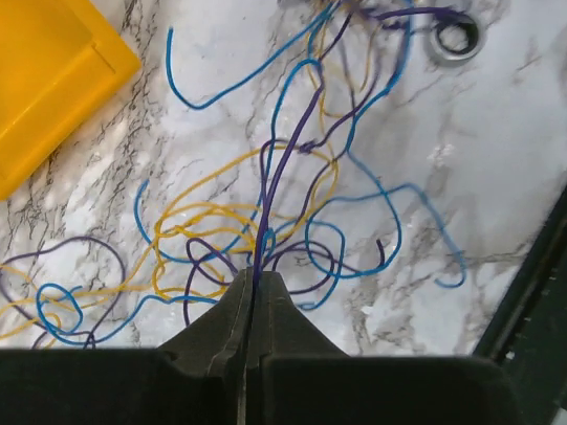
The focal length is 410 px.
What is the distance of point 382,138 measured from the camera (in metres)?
0.269

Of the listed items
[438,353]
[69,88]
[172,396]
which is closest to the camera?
[172,396]

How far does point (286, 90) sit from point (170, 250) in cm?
12.8

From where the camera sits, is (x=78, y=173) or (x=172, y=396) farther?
(x=78, y=173)

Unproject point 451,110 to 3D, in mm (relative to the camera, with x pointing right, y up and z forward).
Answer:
(110, 67, 272)

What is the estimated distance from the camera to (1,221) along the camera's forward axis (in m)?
0.262

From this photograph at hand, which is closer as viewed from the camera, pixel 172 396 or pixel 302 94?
pixel 172 396

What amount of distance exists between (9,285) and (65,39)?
0.163 m

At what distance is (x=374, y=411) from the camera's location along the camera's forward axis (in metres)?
0.030

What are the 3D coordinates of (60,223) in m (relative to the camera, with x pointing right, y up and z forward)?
(-0.145, -0.007, 0.262)

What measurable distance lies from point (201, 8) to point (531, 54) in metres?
0.220

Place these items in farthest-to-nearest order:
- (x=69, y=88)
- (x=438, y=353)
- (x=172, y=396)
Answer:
(x=438, y=353) → (x=69, y=88) → (x=172, y=396)

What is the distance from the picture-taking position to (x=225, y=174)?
0.873 feet

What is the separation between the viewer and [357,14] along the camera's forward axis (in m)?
0.275

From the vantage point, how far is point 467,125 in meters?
0.271

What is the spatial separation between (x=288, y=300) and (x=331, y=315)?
0.160m

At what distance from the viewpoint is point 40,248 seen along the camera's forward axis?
26.1 centimetres

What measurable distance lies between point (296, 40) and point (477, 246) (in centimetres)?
17.9

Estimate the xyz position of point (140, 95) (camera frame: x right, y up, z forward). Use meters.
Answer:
(-0.093, 0.076, 0.269)

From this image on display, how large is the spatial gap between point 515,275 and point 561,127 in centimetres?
10.3

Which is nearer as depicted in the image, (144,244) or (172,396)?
(172,396)

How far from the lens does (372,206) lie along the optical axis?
266 mm

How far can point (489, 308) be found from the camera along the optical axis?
263 mm
